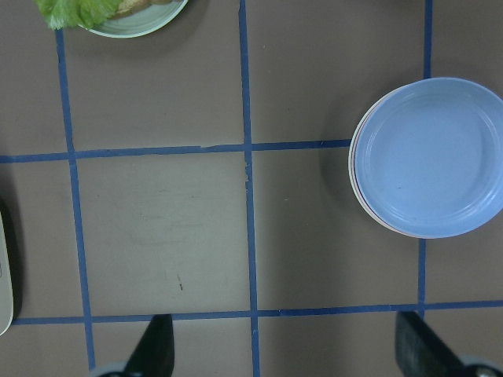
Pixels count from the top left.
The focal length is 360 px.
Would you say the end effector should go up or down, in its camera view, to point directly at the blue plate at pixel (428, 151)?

Up

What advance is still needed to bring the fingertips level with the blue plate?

About 0.338 m

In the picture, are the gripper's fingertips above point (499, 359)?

Yes

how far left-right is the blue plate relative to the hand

0.223 m right

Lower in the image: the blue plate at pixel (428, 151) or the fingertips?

The fingertips

